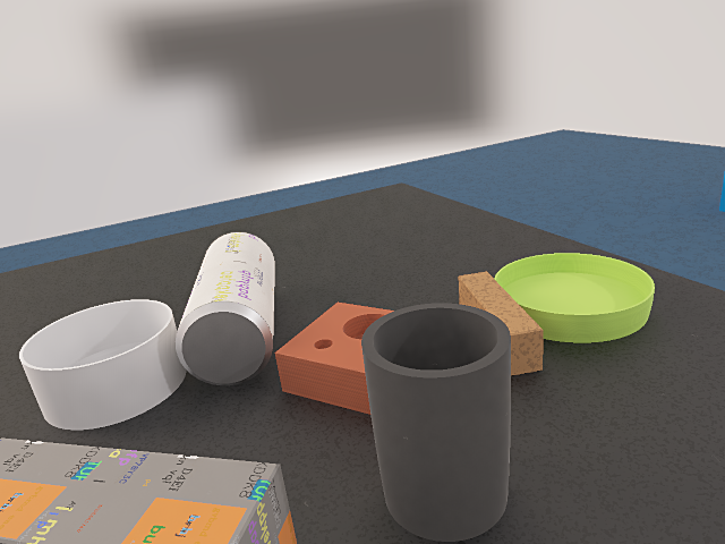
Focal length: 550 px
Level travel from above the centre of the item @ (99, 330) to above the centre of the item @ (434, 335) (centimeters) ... 21
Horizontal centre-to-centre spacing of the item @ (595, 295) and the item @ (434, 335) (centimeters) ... 18
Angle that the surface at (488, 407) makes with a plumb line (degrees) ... 0
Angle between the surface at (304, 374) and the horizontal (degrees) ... 90
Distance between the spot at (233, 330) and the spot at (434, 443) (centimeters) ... 15
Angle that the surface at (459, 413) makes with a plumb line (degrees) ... 0
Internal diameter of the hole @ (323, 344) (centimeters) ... 1
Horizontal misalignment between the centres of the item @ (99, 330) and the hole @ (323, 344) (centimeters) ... 13
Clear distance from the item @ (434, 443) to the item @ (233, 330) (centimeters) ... 10
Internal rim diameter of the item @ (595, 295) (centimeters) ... 9
